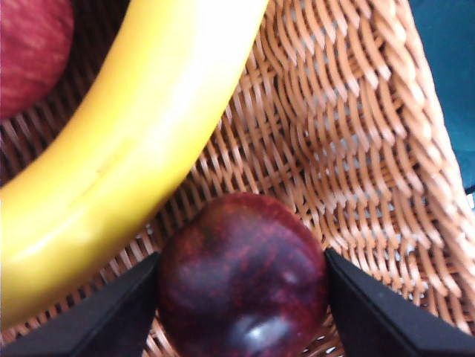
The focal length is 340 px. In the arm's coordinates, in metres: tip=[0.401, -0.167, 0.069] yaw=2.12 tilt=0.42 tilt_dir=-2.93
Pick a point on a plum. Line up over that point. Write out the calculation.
Plum: pixel (241, 275)
Spot straight below the gripper: (245, 259)
Offset right in the picture ≈ -0.005 m
Offset up in the picture ≈ 0.001 m
Picture right, in the arm's axes = (cos(yaw), sin(yaw)) = (cos(2.12), sin(2.12)) = (-0.522, 0.853)
Picture up, in the arm's axes = (-sin(yaw), cos(yaw)) = (-0.853, -0.522)
Move = offset right · picture right + offset up · picture up = -0.005 · (-0.522, 0.853) + 0.001 · (-0.853, -0.522) = (0.002, -0.005) m
New position = tip + move = (0.401, -0.167) + (0.002, -0.005) = (0.403, -0.172) m
Length of the move = √(0.002² + (-0.005)²) = 0.005 m
Lined up to begin with (within 0.02 m)? 0.005 < 0.02, so yes
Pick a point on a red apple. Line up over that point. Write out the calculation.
Red apple: pixel (30, 52)
Spot straight below the gripper: (245, 259)
Offset right in the picture ≈ -0.065 m
Offset up in the picture ≈ 0.066 m
Picture right, in the arm's axes = (cos(yaw), sin(yaw)) = (cos(2.12), sin(2.12)) = (-0.522, 0.853)
Picture up, in the arm's axes = (-sin(yaw), cos(yaw)) = (-0.853, -0.522)
Move = offset right · picture right + offset up · picture up = -0.065 · (-0.522, 0.853) + 0.066 · (-0.853, -0.522) = (-0.022, -0.090) m
New position = tip + move = (0.401, -0.167) + (-0.022, -0.090) = (0.379, -0.257) m
Length of the move = √((-0.022)² + (-0.090)²) = 0.093 m
Lined up to begin with (within 0.02 m)? 0.093 ≥ 0.02, so no
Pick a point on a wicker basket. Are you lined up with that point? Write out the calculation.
Wicker basket: pixel (356, 149)
Spot straight below the gripper: (245, 259)
Offset right in the picture ≈ 0.043 m
Offset up in the picture ≈ 0.041 m
Picture right, in the arm's axes = (cos(yaw), sin(yaw)) = (cos(2.12), sin(2.12)) = (-0.522, 0.853)
Picture up, in the arm's axes = (-sin(yaw), cos(yaw)) = (-0.853, -0.522)
Move = offset right · picture right + offset up · picture up = 0.043 · (-0.522, 0.853) + 0.041 · (-0.853, -0.522) = (-0.057, 0.015) m
New position = tip + move = (0.401, -0.167) + (-0.057, 0.015) = (0.344, -0.152) m
Length of the move = √((-0.057)² + 0.015²) = 0.059 m
Lined up (within 0.02 m)? 0.059 ≥ 0.02, so no
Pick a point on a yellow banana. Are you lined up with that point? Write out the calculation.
Yellow banana: pixel (133, 149)
Spot straight below the gripper: (245, 259)
Offset right in the picture ≈ -0.036 m
Offset up in the picture ≈ 0.039 m
Picture right, in the arm's axes = (cos(yaw), sin(yaw)) = (cos(2.12), sin(2.12)) = (-0.522, 0.853)
Picture up, in the arm's axes = (-sin(yaw), cos(yaw)) = (-0.853, -0.522)
Move = offset right · picture right + offset up · picture up = -0.036 · (-0.522, 0.853) + 0.039 · (-0.853, -0.522) = (-0.014, -0.051) m
New position = tip + move = (0.401, -0.167) + (-0.014, -0.051) = (0.387, -0.218) m
Length of the move = √((-0.014)² + (-0.051)²) = 0.053 m
Lined up (within 0.02 m)? 0.053 ≥ 0.02, so no
